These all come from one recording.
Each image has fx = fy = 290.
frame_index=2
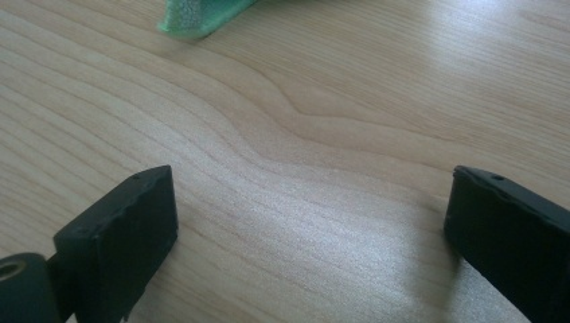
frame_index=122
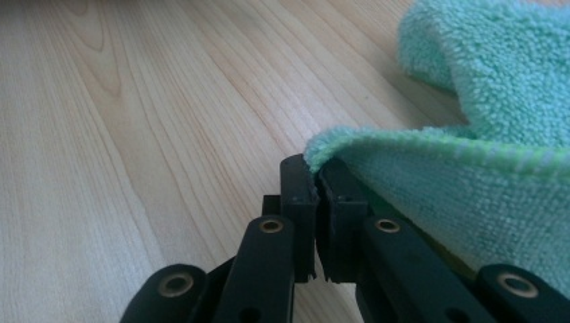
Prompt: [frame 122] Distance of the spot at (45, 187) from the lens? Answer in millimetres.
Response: 141

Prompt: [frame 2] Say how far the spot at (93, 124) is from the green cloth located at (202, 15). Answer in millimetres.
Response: 68

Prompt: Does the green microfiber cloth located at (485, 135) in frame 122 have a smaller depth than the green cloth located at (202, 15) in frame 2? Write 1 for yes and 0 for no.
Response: 1

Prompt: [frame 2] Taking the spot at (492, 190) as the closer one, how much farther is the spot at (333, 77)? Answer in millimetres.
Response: 58

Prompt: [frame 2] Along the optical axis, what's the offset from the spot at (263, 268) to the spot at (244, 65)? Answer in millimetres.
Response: 39

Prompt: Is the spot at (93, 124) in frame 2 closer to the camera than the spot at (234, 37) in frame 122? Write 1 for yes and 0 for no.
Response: 1

